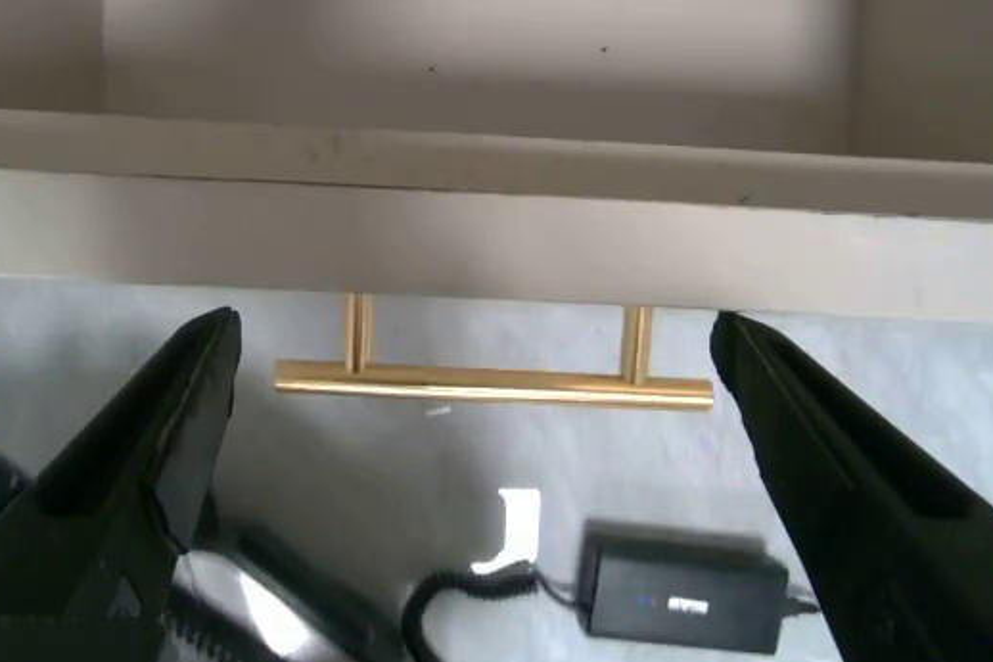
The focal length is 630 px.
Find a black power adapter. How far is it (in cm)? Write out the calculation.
Location: (679, 588)
Endpoints: (578, 576), (793, 600)
Span in pixels = sqrt((793 - 578)^2 + (600 - 576)^2) = 216 px
True span: about 24.4 cm
Depth = focal length * true span / span in pixels = 630 * 24.4 / 216 = 71.2 cm
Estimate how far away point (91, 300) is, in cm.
65.4
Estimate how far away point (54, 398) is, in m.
0.658
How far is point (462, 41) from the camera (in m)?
0.282
